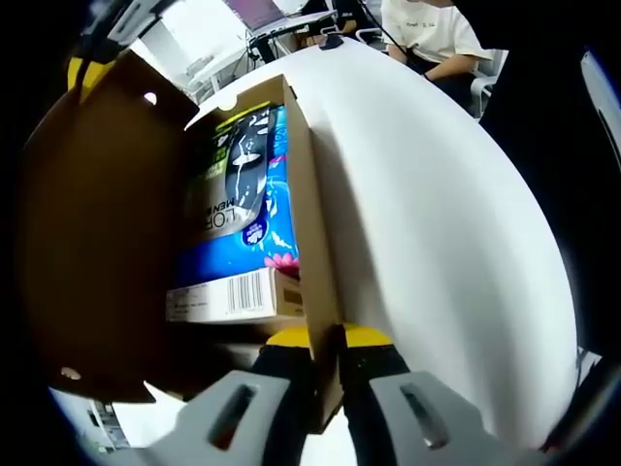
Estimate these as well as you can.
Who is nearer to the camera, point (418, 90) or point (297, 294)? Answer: point (297, 294)
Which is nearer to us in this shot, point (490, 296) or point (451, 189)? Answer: point (490, 296)
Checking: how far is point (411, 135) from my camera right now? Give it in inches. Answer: 7.9 inches
